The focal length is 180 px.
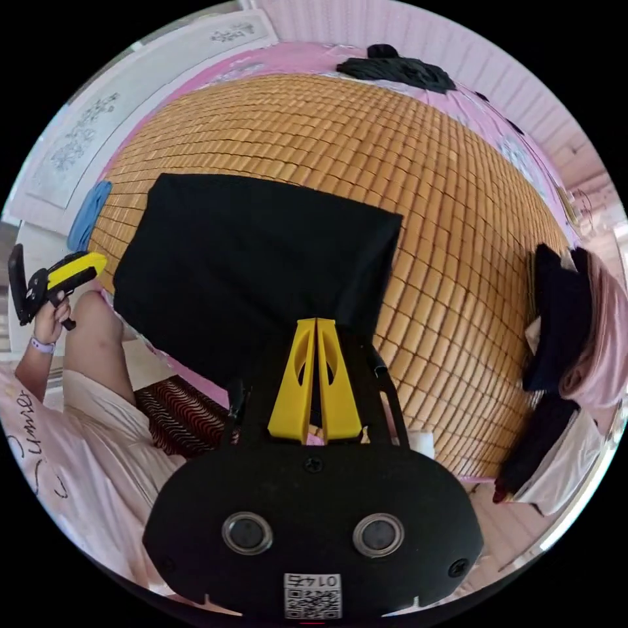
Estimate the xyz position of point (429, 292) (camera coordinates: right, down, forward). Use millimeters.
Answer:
(143, -33, 195)

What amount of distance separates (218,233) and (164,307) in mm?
130

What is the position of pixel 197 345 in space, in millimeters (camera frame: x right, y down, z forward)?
(-147, 33, 208)

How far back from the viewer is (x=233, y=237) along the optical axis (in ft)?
0.681

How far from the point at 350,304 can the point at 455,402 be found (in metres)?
0.201

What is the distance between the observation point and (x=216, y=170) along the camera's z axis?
0.697 ft

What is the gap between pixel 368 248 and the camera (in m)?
0.196

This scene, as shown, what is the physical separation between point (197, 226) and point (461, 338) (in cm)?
38.8

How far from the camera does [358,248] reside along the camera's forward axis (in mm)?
196

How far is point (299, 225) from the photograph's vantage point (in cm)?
20.1

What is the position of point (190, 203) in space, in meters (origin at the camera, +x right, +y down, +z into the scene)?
(-0.186, -0.177, 0.210)

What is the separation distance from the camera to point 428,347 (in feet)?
0.631

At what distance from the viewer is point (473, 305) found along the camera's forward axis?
0.620 feet

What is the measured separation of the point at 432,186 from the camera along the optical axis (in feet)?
0.658

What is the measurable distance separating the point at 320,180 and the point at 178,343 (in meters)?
0.295

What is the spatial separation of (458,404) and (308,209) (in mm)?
326

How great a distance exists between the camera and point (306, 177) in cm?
20.8

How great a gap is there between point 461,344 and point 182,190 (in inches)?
18.55
